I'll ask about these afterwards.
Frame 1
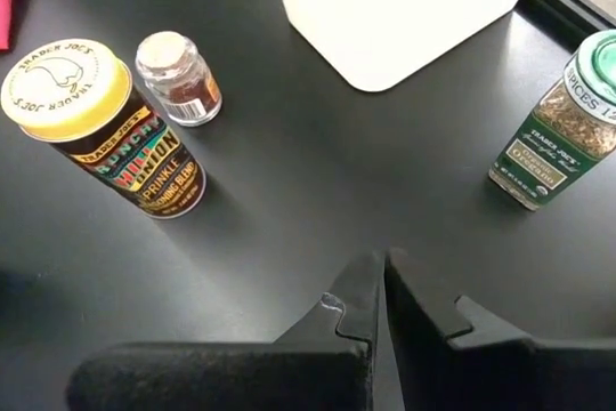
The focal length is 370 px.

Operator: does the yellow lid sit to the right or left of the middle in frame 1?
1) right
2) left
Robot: 2) left
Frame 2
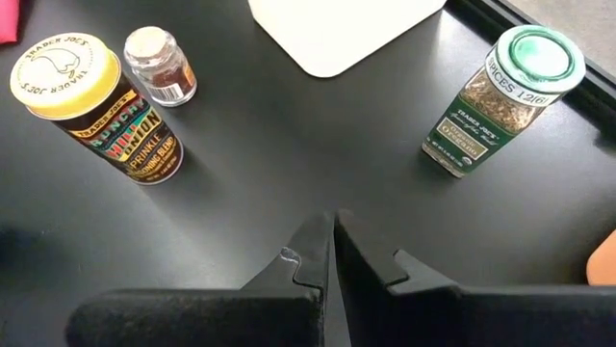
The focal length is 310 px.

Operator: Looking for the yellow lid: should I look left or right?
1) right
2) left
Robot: 2) left
